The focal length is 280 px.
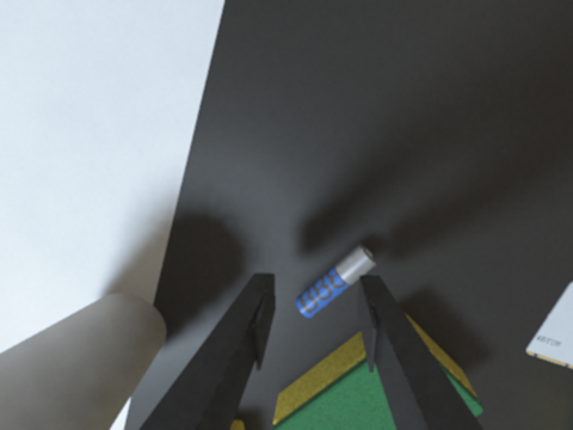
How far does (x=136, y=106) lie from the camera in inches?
6.07

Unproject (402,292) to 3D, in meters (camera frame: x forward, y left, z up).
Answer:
(0.159, -0.070, -0.046)

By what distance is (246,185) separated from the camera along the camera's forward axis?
0.512ft

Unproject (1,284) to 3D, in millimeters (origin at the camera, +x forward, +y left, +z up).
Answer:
(198, 176, -44)

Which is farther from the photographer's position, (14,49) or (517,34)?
(14,49)

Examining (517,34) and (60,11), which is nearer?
(517,34)

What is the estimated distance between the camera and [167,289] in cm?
18.1

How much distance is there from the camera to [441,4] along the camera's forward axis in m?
0.119

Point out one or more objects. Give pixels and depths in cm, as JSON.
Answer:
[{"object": "sponge", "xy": [352, 392], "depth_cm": 14.8}, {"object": "battery", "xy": [336, 281], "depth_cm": 14.8}, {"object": "cup", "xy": [60, 373], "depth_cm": 12.6}]

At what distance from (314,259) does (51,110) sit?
0.525 feet

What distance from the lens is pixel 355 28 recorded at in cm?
12.7

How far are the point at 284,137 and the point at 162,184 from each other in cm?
7.3

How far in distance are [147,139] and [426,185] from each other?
0.496 feet

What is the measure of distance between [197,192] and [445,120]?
0.449 feet

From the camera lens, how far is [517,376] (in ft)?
0.532

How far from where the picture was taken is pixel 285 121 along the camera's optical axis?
14.4 cm

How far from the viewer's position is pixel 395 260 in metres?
0.154
